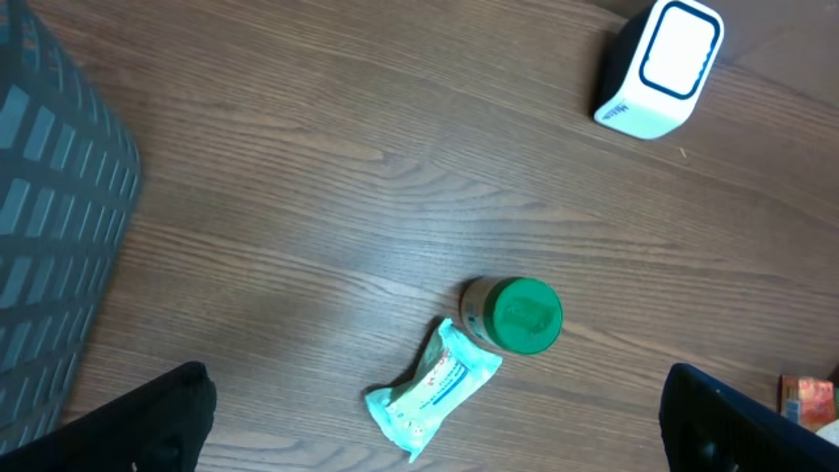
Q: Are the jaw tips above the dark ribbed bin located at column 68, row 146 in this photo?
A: no
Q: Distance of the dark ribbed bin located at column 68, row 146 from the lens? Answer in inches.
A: 9.4
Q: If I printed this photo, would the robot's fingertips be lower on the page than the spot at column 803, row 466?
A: no
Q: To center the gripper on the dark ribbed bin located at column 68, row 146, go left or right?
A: left
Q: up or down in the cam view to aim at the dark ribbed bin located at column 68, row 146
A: up
